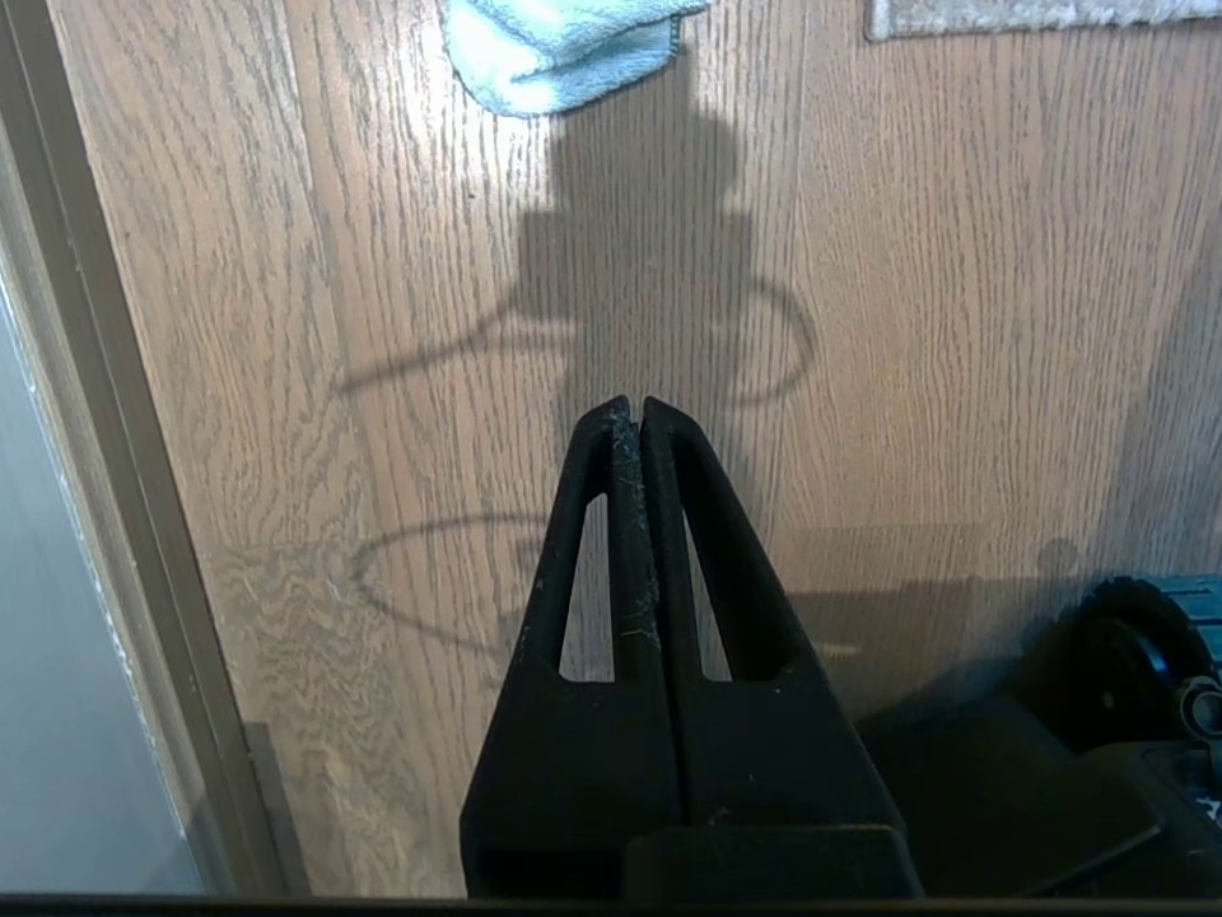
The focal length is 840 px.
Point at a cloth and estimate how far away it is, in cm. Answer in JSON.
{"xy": [544, 52], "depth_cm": 38.5}
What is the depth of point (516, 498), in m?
0.514
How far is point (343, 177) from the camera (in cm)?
43.5
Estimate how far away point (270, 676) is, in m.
0.574
